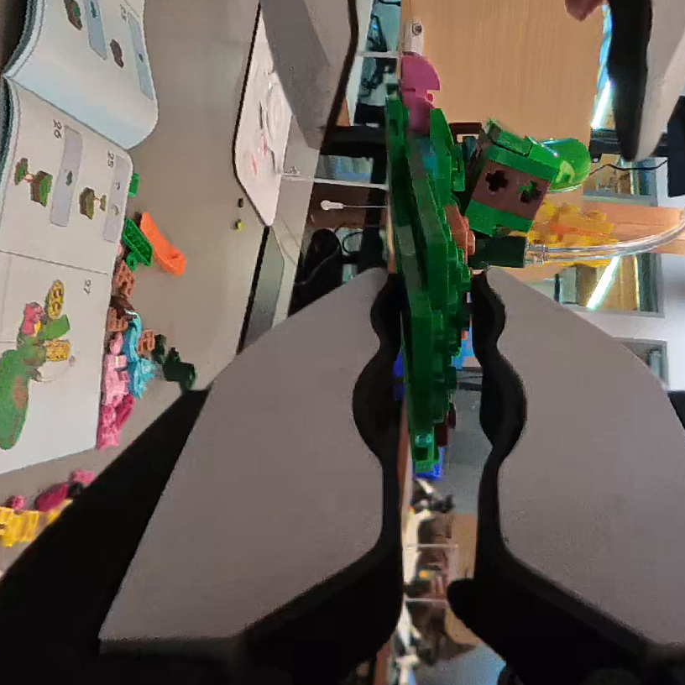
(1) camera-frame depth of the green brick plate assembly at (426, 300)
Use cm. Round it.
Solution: The camera is 11cm from the green brick plate assembly at (426, 300).
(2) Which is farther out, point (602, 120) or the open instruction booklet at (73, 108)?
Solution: Point (602, 120) is the more distant one.
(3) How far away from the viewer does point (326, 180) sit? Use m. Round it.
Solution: 3.19m from the camera.
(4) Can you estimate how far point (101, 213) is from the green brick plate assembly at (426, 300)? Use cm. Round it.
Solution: Roughly 38cm in a straight line.
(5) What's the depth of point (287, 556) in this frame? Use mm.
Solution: 74mm.
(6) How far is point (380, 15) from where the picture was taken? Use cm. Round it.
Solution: Approximately 358cm.
